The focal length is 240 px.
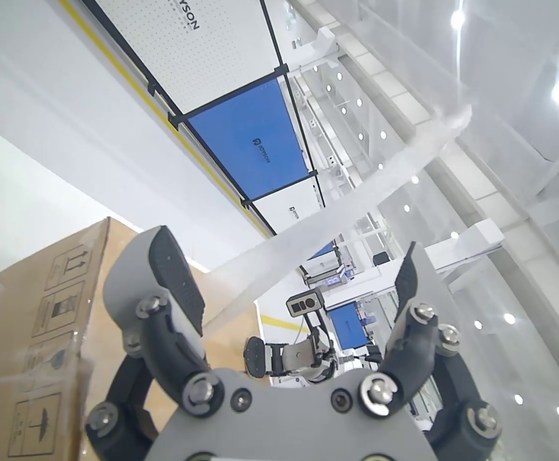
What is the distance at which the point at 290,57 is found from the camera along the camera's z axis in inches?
342.08

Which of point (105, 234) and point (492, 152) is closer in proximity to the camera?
point (105, 234)

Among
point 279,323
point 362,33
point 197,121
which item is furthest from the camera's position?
point 362,33

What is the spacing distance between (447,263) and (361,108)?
680.3 centimetres

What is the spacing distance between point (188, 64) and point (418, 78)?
8315mm

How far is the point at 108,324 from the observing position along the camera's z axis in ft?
0.563

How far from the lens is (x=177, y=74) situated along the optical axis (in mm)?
1914

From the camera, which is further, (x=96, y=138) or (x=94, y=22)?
(x=94, y=22)

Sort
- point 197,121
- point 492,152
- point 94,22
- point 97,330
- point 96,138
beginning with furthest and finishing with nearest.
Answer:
1. point 492,152
2. point 197,121
3. point 94,22
4. point 96,138
5. point 97,330

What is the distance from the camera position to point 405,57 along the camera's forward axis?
7.345m

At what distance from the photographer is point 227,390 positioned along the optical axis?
2.42 inches

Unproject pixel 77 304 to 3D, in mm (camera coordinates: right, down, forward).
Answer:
(-144, 53, 170)

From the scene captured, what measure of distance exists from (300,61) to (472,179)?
23.884 feet

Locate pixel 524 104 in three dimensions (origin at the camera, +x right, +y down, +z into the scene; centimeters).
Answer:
(553.3, -287.9, 468.1)

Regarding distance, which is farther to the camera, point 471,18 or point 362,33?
point 362,33

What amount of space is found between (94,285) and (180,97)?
2.347 meters

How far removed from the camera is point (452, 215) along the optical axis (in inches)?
288.01

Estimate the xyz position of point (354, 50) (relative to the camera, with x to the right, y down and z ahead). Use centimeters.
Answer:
(291.5, -707.0, 900.5)

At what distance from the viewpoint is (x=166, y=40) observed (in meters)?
1.711

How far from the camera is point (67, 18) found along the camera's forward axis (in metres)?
1.316

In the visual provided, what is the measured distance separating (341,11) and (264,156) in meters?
9.257

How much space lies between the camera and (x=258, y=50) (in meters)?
1.896

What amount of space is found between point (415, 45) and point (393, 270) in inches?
278.04
